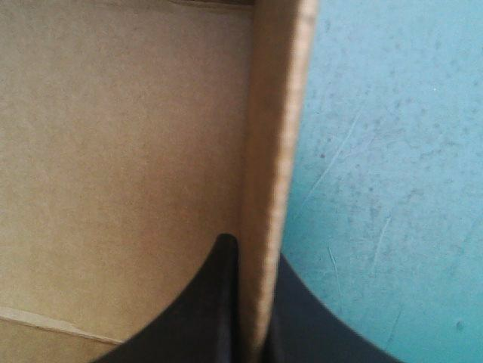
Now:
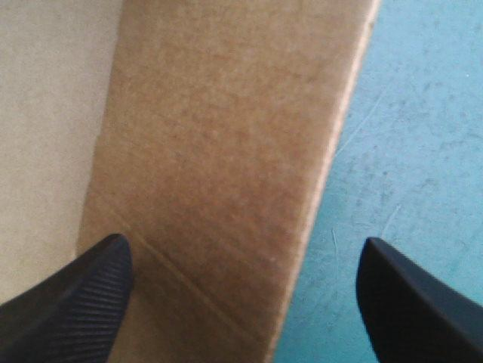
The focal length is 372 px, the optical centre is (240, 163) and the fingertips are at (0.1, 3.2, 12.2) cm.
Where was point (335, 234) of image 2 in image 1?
[332, 252]
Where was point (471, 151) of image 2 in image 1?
[451, 158]
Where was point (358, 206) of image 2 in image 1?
[349, 223]
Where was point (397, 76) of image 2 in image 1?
[368, 99]
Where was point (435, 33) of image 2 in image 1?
[398, 55]
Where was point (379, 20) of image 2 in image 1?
[343, 51]
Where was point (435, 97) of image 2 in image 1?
[407, 113]
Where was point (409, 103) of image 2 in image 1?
[383, 122]
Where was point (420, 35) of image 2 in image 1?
[384, 59]
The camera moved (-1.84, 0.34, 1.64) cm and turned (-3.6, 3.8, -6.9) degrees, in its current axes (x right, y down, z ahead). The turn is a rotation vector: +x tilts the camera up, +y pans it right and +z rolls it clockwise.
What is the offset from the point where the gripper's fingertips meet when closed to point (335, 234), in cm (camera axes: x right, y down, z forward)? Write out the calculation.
In image 1: (332, 252)
Lens distortion: small
With the camera's turn undone = (332, 252) rotated by (3.6, -3.8, 6.9) degrees = (296, 235)
Disparity in x = 296 − 335 = -39 px
Pixels from centre = 296 − 240 = 56 px
Depth = (focal length × move right − pixels from centre × move ahead) ÷ disparity = (372 × (-1.84) − 56 × 1.64) ÷ (-39) = (-684.48 − 91.84) ÷ (-39) = -776.32 ÷ (-39) = 19.9 cm
Right of the camera = (x − centre x) × depth ÷ focal length = (335 − 240) × 19.9 ÷ 372 = 5.1 cm
Down from the camera = (y − centre y) × depth ÷ focal length = (234 − 163) × 19.9 ÷ 372 = 3.8 cm
Offset = (right, down, depth) − fingertips = (5.1, 3.8, 19.9) − (0.1, 3.2, 12.2) = (5.0, 0.6, 7.7) cm
Between the fingers? no
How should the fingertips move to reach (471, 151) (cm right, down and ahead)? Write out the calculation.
In image 1: (451, 158)
Lens distortion: small
With the camera's turn undone = (451, 158) rotated by (3.6, -3.8, 6.9) degrees = (420, 158)
Disparity in x = 420 − 471 = -51 px
Pixels from centre = 420 − 240 = 180 px
Depth = (focal length × move right − pixels from centre × move ahead) ÷ disparity = (372 × (-1.84) − 180 × 1.64) ÷ (-51) = (-684.48 − 295.2) ÷ (-51) = -979.68 ÷ (-51) = 19.2 cm
Right of the camera = (x − centre x) × depth ÷ focal length = (471 − 240) × 19.2 ÷ 372 = 11.9 cm
Down from the camera = (y − centre y) × depth ÷ focal length = (151 − 163) × 19.2 ÷ 372 = -0.6 cm
Offset = (right, down, depth) − fingertips = (11.9, -0.6, 19.2) − (0.1, 3.2, 12.2) = (11.8, -3.8, 7.0) cm
Between the fingers? no
